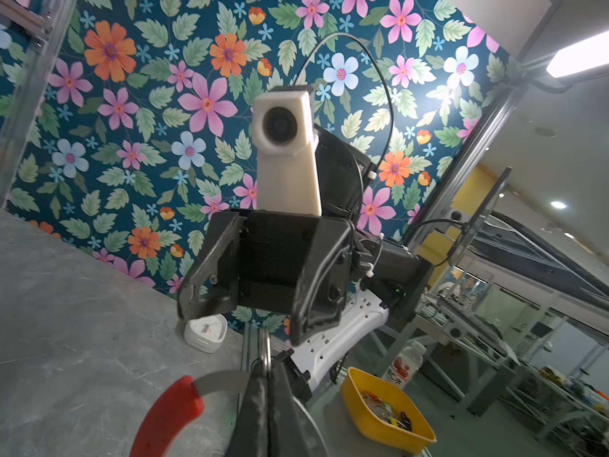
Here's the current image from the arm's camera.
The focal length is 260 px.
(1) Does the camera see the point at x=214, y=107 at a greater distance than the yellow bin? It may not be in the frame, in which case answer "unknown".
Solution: no
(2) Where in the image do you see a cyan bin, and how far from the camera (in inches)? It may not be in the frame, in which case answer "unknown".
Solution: unknown
